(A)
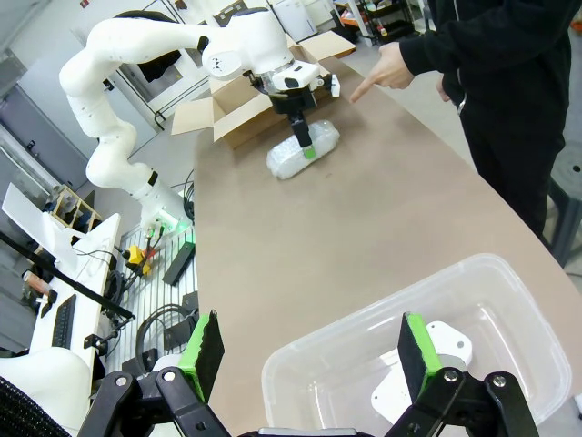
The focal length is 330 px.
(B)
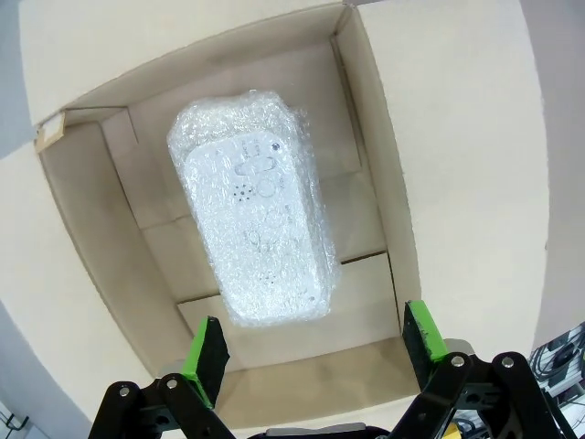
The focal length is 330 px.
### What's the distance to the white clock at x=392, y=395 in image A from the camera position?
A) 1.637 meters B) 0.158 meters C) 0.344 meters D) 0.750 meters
C

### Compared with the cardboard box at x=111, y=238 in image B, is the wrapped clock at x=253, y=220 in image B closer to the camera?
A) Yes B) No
A

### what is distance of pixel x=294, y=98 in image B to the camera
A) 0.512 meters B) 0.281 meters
B

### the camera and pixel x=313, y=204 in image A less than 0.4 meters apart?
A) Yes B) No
B

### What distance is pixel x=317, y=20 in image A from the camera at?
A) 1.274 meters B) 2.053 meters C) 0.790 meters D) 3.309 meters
D

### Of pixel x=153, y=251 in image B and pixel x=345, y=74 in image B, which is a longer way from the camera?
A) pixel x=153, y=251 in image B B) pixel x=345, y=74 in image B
A

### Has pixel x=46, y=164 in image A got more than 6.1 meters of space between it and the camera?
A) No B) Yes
A

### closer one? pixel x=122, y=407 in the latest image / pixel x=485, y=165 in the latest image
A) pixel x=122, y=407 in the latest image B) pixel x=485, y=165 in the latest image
A

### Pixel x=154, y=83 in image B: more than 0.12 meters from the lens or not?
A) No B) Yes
B

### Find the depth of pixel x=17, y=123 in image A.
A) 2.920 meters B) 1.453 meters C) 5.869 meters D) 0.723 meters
A

